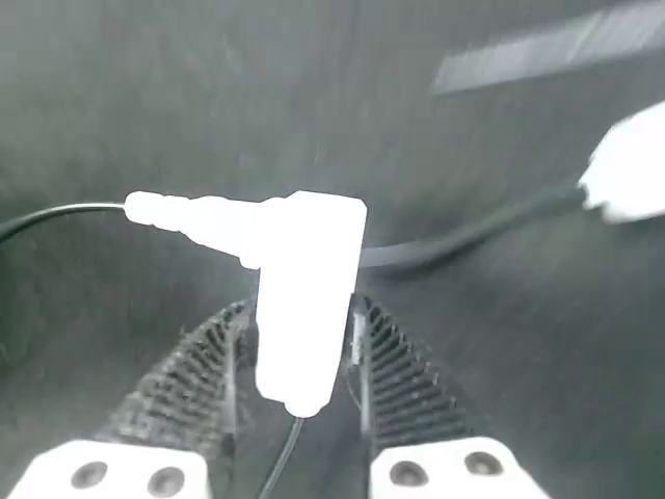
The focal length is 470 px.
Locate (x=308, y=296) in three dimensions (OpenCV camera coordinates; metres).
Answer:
(-0.005, 0.014, 0.120)

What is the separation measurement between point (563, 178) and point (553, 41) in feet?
0.177

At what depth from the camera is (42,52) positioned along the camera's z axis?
19.6cm

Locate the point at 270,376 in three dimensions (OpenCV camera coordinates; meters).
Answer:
(-0.015, 0.036, 0.128)

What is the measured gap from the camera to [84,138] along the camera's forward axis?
194 millimetres

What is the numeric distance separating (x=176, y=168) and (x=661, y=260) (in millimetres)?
193

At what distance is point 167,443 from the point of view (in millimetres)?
79

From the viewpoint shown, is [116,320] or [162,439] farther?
[116,320]

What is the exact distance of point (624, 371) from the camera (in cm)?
18.0

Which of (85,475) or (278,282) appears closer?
(85,475)

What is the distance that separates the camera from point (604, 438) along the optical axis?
0.180 m

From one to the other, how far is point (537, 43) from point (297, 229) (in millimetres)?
135

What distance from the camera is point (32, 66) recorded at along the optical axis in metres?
0.196

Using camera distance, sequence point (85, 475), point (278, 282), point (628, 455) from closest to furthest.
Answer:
point (85, 475)
point (278, 282)
point (628, 455)

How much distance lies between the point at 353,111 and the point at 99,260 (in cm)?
11.9

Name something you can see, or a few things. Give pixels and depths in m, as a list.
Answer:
- white plug (307, 250): 0.117 m

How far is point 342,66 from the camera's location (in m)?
0.189

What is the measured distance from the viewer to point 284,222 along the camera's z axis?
0.118 meters
